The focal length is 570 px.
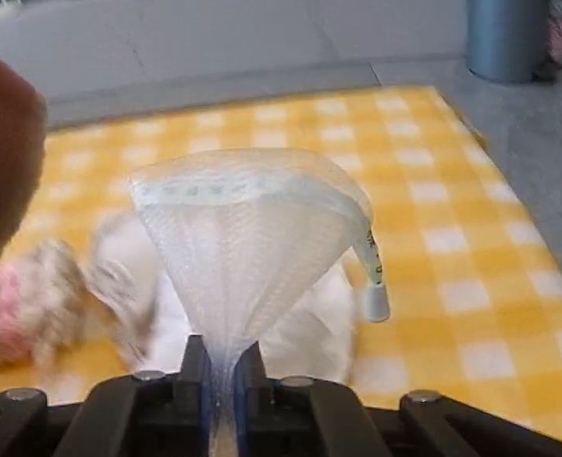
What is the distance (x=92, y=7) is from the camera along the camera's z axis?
5.222 ft

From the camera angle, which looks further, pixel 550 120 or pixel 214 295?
pixel 550 120

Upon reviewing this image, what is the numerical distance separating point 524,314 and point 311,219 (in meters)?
0.236

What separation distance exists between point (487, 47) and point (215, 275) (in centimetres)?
160.5

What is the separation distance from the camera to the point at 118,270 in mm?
372

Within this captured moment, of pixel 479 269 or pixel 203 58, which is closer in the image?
pixel 479 269

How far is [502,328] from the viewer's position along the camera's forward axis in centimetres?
32.8

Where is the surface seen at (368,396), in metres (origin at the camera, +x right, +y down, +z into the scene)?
(0.048, 0.089, 0.302)

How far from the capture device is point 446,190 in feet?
1.459

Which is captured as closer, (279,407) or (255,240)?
(279,407)

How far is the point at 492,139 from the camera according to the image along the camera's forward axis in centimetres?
130.8

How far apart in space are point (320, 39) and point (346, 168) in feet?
4.287

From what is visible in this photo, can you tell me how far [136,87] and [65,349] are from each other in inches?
59.85

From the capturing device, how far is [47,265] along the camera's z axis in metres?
0.361

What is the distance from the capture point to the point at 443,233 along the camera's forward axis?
404 millimetres

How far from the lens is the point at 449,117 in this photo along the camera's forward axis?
0.549m

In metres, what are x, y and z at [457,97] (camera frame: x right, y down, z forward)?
(0.473, -0.344, 1.490)
